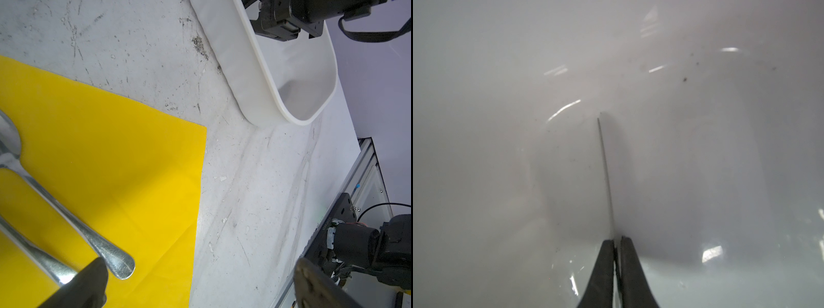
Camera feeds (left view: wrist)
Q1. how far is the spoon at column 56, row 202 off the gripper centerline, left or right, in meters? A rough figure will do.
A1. left 0.11 m

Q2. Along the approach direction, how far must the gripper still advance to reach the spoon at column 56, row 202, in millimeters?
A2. about 54 mm

